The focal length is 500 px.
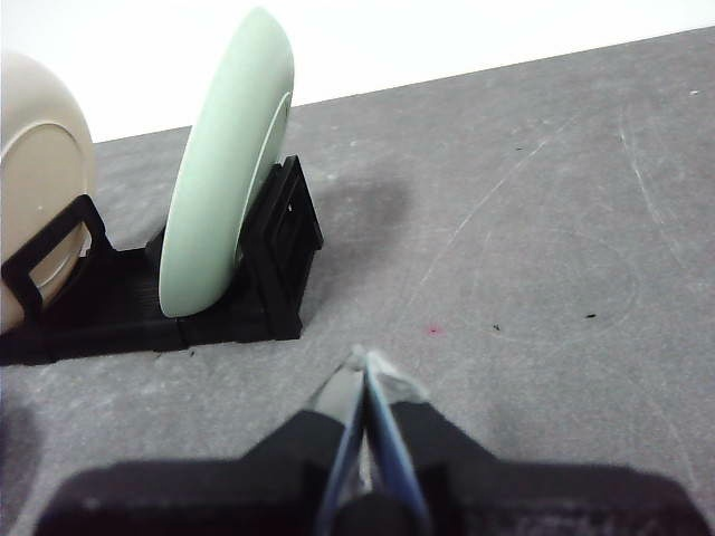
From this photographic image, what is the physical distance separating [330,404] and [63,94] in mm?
362

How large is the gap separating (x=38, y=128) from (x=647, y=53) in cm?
65.2

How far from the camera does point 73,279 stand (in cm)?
38.8

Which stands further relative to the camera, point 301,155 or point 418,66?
point 418,66

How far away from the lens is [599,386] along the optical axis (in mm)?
249

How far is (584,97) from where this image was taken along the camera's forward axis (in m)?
0.549

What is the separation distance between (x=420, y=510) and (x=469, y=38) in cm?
71.1

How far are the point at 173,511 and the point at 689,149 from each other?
0.478 metres

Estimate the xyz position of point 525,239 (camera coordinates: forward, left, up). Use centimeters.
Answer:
(36.1, -11.4, 1.9)

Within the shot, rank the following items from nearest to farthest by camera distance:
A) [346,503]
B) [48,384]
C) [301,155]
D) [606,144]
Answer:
[346,503] < [48,384] < [606,144] < [301,155]

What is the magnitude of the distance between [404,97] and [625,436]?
542mm

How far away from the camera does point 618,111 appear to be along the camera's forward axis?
0.502 m

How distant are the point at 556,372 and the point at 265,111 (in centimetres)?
20.3

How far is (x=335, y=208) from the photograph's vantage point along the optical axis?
0.458 metres

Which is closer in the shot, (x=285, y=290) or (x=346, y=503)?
(x=346, y=503)

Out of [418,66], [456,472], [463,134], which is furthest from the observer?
[418,66]

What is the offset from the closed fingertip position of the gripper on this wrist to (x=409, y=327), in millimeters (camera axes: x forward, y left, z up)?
(177, -27, -12)

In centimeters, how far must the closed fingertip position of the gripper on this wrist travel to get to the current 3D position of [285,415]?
15.6

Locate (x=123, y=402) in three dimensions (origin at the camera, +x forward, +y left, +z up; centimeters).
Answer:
(30.6, 14.7, -8.2)

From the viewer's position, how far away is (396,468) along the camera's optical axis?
8.6 cm

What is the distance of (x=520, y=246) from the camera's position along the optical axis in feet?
1.167

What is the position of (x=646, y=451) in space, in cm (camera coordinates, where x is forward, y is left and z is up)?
(21.8, -12.1, -8.0)

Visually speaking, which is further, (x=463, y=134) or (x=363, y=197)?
(x=463, y=134)

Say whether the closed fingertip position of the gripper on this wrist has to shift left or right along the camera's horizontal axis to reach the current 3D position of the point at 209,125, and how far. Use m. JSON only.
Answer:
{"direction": "left", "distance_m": 0.072}

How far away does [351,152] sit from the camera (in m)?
0.558

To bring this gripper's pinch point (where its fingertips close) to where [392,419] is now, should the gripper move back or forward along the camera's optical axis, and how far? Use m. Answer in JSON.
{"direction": "back", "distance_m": 0.042}

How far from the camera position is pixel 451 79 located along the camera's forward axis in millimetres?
696
